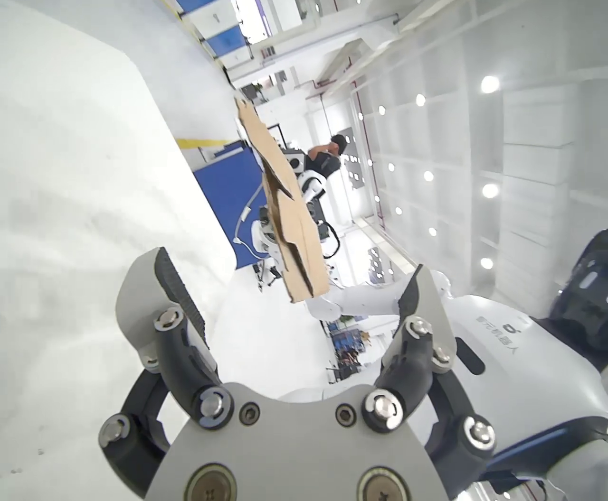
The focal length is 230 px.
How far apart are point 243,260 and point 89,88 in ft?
3.73

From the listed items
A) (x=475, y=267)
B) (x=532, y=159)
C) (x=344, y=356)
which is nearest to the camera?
(x=532, y=159)

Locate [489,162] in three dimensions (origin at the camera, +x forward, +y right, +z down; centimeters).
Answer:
(396.9, 354.5, -175.0)

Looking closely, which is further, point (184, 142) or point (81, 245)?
point (184, 142)

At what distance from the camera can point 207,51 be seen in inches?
192.74

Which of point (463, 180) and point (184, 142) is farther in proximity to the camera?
point (463, 180)

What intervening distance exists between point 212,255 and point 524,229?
5309mm

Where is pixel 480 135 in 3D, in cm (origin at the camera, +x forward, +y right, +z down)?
(393.5, 337.2, -221.9)

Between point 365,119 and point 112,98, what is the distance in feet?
26.39

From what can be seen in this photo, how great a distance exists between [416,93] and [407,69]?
59.0 cm

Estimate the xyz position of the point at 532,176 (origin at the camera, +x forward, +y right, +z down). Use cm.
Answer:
(335.8, 378.3, -129.0)

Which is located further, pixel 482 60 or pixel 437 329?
pixel 482 60

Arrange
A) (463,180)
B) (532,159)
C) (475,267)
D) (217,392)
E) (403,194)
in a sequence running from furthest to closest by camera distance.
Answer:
(403,194) → (475,267) → (463,180) → (532,159) → (217,392)

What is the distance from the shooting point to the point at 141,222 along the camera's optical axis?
1.233ft

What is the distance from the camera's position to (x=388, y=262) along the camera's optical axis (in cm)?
712.9

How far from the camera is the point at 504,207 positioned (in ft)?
13.09

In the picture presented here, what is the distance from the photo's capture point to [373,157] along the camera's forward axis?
285.09 inches

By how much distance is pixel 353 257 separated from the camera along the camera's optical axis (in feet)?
23.95

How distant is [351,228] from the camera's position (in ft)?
24.17

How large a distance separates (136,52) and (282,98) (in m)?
5.61

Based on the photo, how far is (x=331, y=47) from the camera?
5.27 meters

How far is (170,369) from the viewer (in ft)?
0.22

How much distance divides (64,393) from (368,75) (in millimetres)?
8270
